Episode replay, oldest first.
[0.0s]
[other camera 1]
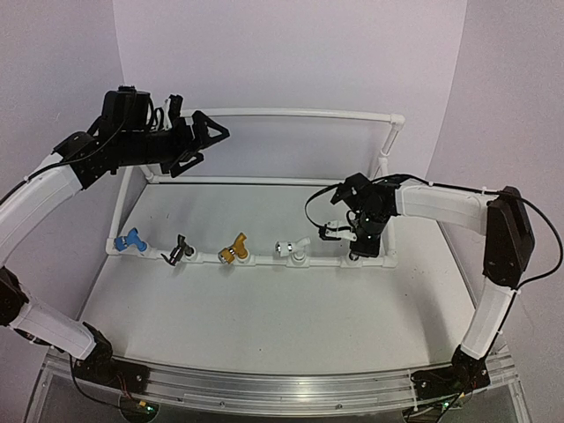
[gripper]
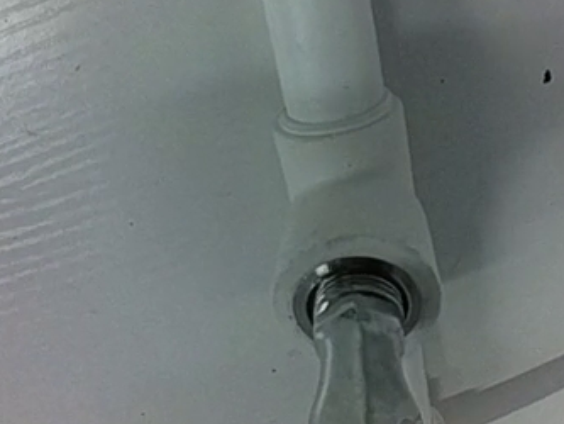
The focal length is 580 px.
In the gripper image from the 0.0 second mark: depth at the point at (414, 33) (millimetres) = 158
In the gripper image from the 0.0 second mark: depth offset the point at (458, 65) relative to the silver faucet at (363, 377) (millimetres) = 68
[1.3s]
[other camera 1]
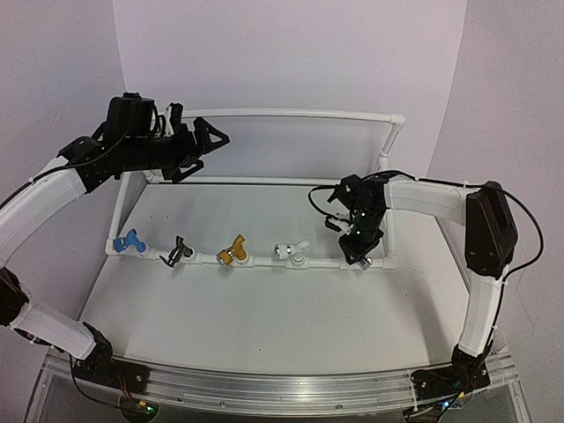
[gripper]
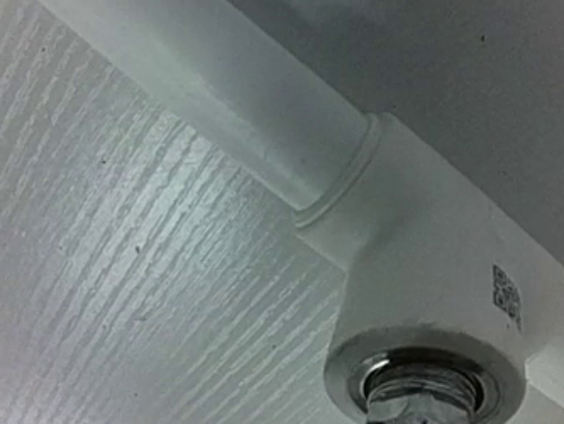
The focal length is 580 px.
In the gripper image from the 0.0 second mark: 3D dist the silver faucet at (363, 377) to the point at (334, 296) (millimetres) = 24
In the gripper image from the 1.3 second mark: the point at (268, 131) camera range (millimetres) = 117
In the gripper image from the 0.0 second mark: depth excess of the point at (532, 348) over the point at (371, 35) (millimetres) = 100
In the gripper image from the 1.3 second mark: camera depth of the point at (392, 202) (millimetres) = 116
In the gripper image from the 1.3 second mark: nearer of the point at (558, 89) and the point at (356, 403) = point at (356, 403)
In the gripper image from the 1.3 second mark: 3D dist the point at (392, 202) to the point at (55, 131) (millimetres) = 89
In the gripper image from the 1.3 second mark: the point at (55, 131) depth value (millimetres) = 145
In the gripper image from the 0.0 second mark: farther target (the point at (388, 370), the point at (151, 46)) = point at (151, 46)
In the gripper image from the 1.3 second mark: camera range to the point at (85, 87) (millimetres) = 140
